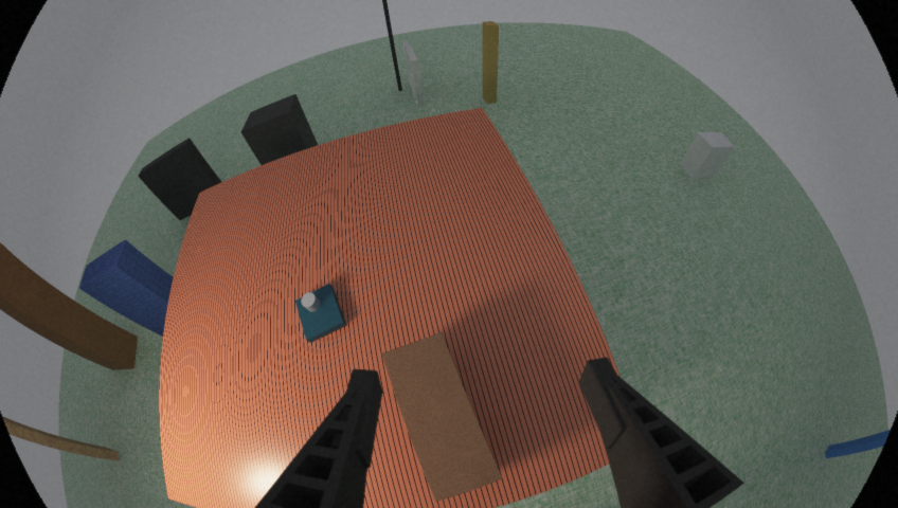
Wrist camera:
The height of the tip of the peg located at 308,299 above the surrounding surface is 0.024 meters.
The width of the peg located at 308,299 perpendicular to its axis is 0.030 meters.
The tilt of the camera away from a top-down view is 31°.
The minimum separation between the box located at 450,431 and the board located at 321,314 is 0.120 meters.
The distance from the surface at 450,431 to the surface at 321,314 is 0.320 meters.
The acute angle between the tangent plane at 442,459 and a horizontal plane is 0°.
